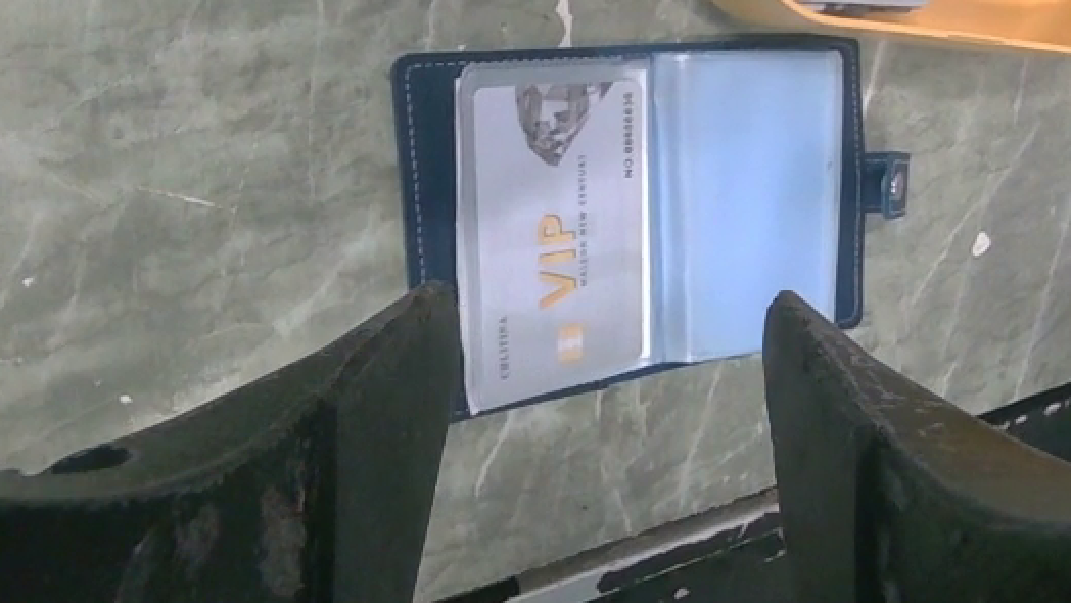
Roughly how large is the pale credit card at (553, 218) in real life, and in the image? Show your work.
Real span ≈ 9.4 cm
Edges: (552, 62), (555, 389)
Span in pixels = √((555 − 552)² + (389 − 62)²) = 327 px
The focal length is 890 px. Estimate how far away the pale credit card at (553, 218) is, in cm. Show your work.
Distance from the camera = focal length × real span ÷ span in pixels = 890 × 9.4 ÷ 327 = 25.6 cm
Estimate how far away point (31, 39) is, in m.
0.20
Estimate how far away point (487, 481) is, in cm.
26.3
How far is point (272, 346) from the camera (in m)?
0.23
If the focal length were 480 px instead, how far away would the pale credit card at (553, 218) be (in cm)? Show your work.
Distance from the camera = focal length × real span ÷ span in pixels = 480 × 9.4 ÷ 327 = 13.8 cm
